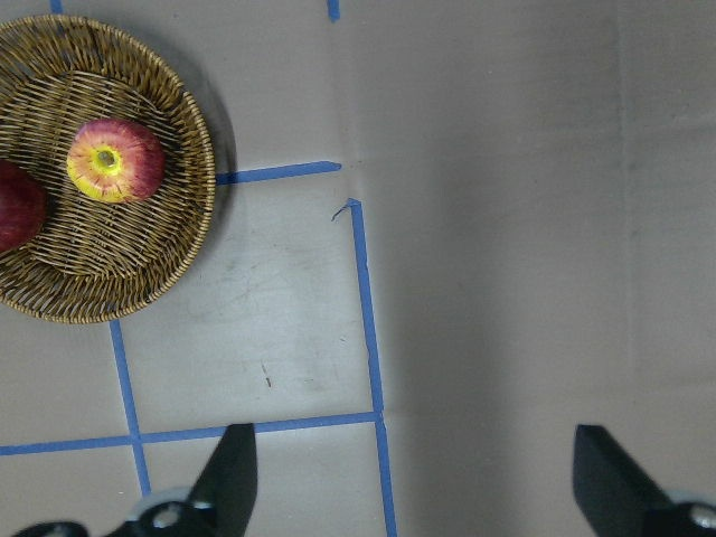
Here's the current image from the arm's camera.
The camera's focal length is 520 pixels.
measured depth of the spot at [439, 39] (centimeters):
44.0
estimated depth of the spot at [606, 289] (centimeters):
47.0
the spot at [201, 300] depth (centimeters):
48.0
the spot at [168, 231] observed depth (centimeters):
46.3
